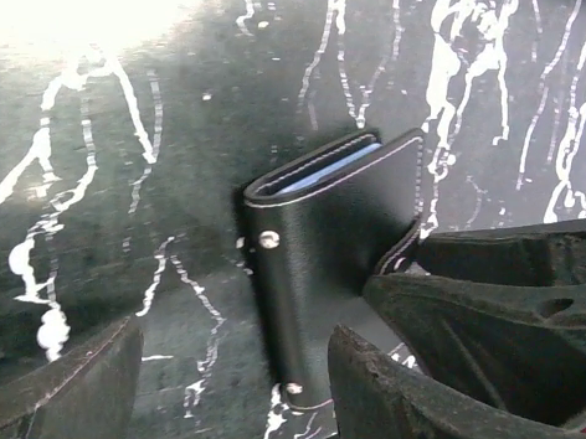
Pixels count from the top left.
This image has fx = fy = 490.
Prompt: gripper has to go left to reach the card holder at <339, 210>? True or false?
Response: false

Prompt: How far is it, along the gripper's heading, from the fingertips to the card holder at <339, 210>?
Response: about 0.045 meters

